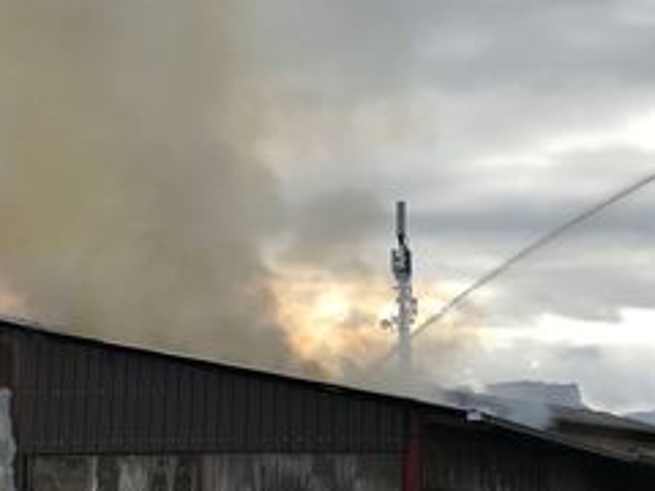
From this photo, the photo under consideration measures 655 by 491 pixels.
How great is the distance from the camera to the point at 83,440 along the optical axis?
19.6 meters

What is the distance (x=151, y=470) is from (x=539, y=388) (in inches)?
1968

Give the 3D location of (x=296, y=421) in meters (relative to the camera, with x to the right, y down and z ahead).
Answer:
(-0.47, 2.62, 18.85)

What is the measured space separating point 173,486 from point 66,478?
1849mm

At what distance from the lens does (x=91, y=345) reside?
19967 millimetres

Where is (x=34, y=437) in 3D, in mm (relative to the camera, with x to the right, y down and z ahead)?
(-4668, 3057, 19870)

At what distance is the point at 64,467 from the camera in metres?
19.8

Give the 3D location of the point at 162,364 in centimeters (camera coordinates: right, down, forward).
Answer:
(-256, 184, 1963)

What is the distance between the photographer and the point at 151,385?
19602mm

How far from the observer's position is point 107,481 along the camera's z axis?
64.1 feet

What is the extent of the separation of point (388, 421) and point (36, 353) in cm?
593

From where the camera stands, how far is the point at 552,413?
43.6m

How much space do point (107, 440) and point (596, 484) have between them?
39.3ft

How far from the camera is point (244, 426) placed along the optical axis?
1901 cm

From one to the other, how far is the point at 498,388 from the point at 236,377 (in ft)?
112

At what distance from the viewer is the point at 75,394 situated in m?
19.9

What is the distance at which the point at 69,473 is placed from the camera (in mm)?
19729

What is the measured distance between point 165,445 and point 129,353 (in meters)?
1.62
